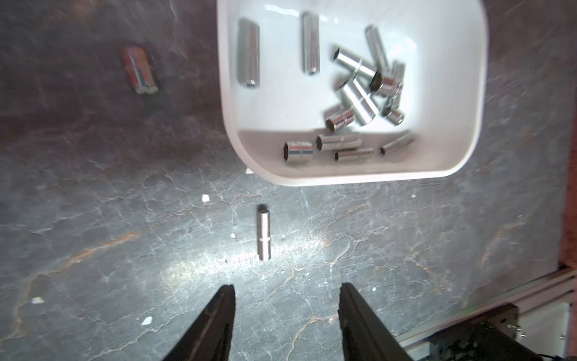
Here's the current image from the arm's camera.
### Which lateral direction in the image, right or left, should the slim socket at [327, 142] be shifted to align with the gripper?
left

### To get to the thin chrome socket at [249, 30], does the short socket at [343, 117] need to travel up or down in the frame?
up

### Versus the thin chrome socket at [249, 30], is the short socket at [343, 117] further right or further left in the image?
right

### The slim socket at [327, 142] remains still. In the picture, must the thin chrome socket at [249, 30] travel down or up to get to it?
down

